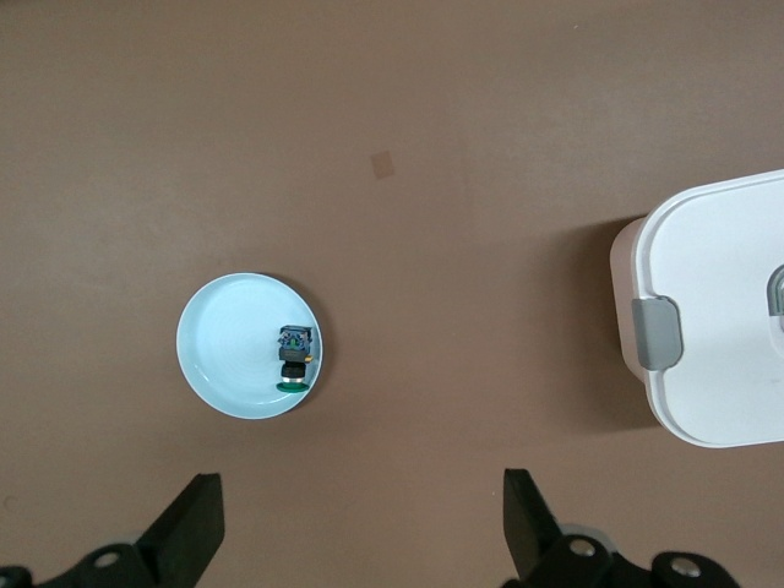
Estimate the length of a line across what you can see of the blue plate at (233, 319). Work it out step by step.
True size ≈ 18.4 cm
Edge pixels: (249, 273), (249, 418)
Size in the image = 418 - 273 = 145 px
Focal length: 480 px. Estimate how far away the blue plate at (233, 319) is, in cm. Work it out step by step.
Distance = focal length × true size / size in the image = 480 × 18.4 / 145 = 60.9 cm
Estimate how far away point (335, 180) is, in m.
0.571
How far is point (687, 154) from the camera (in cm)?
54.1
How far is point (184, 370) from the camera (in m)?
0.594
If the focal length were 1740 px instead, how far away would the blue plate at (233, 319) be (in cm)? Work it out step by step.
Distance = focal length × true size / size in the image = 1740 × 18.4 / 145 = 220.8 cm
